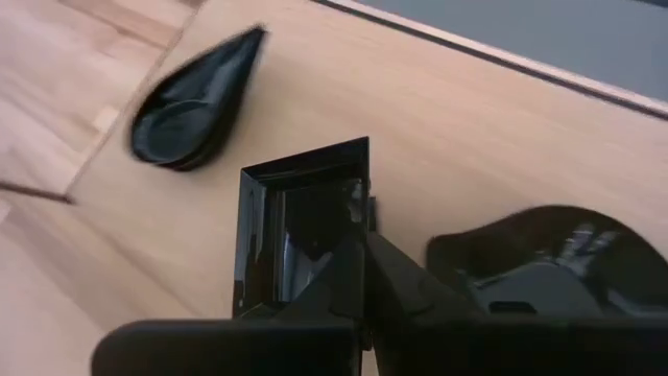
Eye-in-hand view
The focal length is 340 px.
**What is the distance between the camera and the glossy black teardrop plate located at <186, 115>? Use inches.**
approx. 7.4 inches

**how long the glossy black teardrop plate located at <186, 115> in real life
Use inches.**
approx. 3.1 inches

